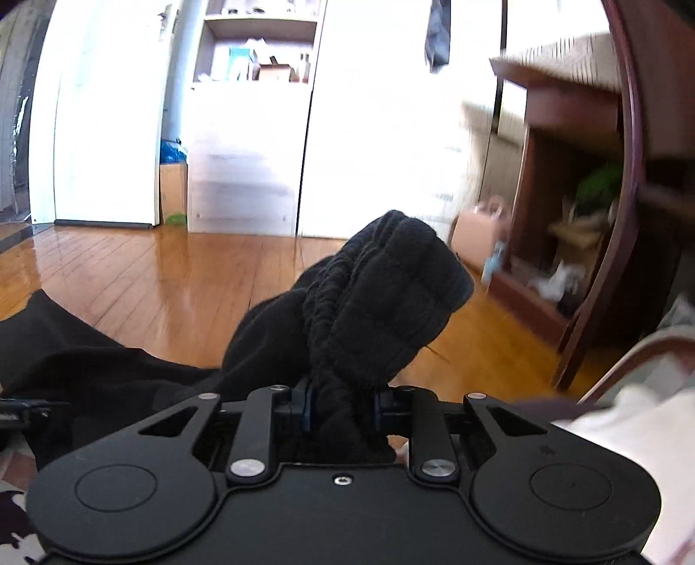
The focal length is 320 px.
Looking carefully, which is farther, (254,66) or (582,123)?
(254,66)

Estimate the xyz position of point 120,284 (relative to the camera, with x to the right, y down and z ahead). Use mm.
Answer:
(-601, -56, 720)

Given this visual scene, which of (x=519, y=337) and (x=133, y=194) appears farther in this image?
(x=133, y=194)

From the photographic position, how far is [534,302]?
78.6 centimetres

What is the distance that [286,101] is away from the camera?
43.46 inches

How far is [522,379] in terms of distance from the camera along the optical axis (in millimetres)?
587

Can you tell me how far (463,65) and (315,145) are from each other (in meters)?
0.833

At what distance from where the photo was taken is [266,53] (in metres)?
1.095

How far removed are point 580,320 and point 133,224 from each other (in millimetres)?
1668

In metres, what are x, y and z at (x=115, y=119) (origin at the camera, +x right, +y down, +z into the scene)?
(-1.083, -0.883, 1.057)

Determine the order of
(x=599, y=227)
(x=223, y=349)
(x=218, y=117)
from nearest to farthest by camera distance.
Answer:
(x=223, y=349)
(x=599, y=227)
(x=218, y=117)

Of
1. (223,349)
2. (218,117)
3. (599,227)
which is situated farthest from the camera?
(218,117)

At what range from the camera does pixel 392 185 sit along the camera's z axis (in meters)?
1.339

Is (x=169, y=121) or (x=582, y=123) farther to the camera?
(x=169, y=121)

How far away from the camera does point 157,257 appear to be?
0.923 meters

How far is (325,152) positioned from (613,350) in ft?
4.291

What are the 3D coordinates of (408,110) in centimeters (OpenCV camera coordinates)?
(29.2, -84.7, 120.0)

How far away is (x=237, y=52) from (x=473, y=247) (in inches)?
53.00

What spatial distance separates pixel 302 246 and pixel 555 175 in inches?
38.87

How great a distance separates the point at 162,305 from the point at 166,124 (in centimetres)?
110.2

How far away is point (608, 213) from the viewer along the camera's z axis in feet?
2.288

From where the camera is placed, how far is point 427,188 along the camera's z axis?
1.374 metres

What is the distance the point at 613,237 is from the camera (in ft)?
1.449
